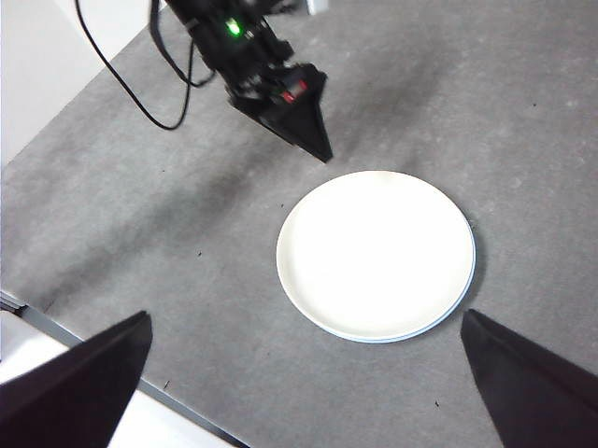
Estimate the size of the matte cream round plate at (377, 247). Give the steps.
Real size ≈ 20.8 cm
Edges: (277, 256), (474, 256)
Size in the image = 474 - 277 = 197 px
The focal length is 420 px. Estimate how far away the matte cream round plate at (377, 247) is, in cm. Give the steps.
Distance from the camera = focal length * real size / size in the image = 420 * 20.8 / 197 = 44.3 cm
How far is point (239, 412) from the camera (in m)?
0.412
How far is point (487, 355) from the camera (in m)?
0.107
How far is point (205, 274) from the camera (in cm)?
51.0
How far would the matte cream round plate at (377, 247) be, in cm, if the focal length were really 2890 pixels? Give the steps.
Distance from the camera = focal length * real size / size in the image = 2890 * 20.8 / 197 = 305.1 cm
